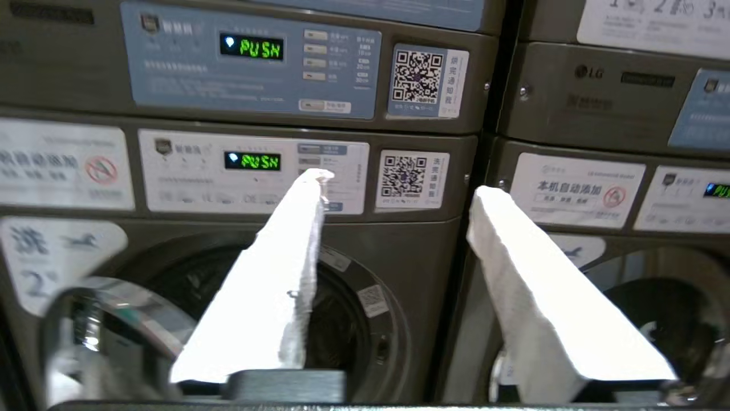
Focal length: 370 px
Ranking the point at x=722, y=123 and the point at x=365, y=45 by distance from the camera, which comes out farther?

the point at x=722, y=123

How much distance lies between the point at x=365, y=45 and the point at x=166, y=20, point to point in inches?

8.2in

Which is nearer to us in this shot, the point at x=166, y=20 or the point at x=692, y=282?

the point at x=166, y=20

